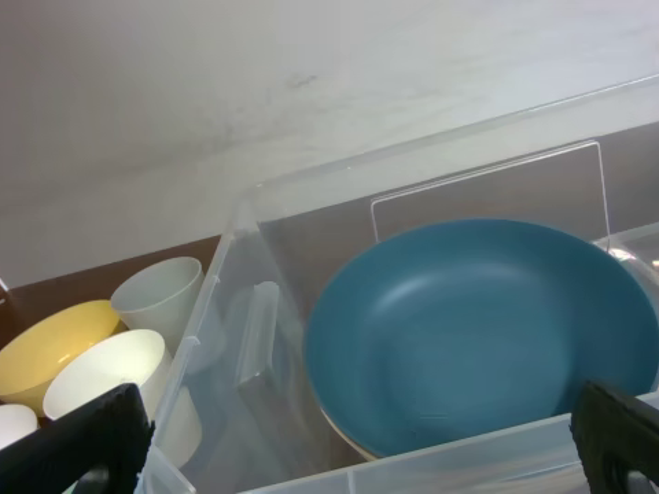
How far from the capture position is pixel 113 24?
539 mm

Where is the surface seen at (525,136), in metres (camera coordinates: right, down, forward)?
(0.153, -0.087, 0.337)

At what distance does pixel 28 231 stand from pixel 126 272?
16.0 cm

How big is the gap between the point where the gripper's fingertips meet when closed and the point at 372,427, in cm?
16.7

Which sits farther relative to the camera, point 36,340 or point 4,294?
point 4,294

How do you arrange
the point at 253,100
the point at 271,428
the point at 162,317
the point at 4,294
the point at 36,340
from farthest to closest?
the point at 4,294 → the point at 253,100 → the point at 36,340 → the point at 162,317 → the point at 271,428

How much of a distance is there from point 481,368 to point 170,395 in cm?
18.6

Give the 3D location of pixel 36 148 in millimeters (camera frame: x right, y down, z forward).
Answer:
(-379, -128, 607)

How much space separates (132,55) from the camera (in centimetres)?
55.3

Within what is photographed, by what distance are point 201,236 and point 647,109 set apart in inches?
21.79

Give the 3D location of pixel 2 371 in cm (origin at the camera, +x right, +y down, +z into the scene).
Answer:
(-28.8, 11.0, 41.4)

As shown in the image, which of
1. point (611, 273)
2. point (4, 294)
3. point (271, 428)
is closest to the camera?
point (271, 428)

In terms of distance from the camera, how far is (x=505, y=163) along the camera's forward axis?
0.345 metres

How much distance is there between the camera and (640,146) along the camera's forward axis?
13.44 inches

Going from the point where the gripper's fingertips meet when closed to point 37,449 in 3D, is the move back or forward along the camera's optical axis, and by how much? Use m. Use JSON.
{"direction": "back", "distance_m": 0.025}

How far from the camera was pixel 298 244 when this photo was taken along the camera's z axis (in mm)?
374

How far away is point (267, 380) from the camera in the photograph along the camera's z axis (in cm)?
23.4

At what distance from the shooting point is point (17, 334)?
0.570m

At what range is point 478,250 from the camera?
0.331 meters

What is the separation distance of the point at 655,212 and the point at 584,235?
66 millimetres

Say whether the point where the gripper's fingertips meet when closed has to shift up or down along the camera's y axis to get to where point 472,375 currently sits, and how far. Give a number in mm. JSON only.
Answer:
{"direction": "down", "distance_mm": 46}

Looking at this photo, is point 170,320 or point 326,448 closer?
point 326,448

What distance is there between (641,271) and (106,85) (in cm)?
61.3

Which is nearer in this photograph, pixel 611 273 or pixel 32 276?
pixel 611 273

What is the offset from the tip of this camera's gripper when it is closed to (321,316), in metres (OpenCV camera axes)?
(-0.011, 0.011, 0.197)

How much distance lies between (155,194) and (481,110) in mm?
452

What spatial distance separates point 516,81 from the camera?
550mm
